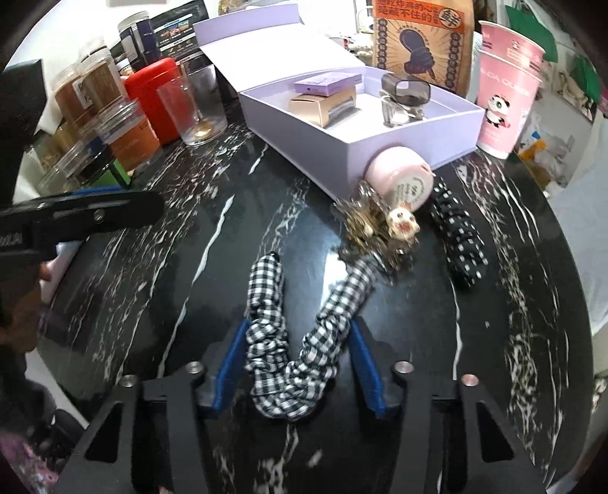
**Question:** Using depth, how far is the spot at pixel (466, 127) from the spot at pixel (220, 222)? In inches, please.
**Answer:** Around 10.4 in.

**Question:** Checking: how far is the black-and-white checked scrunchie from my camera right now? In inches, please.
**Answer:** Around 4.3 in.

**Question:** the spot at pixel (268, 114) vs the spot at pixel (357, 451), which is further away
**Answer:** The spot at pixel (268, 114).

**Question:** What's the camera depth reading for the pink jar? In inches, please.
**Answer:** Around 5.3 in.

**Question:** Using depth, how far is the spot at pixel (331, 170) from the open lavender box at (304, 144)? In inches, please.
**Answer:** Around 1.5 in.

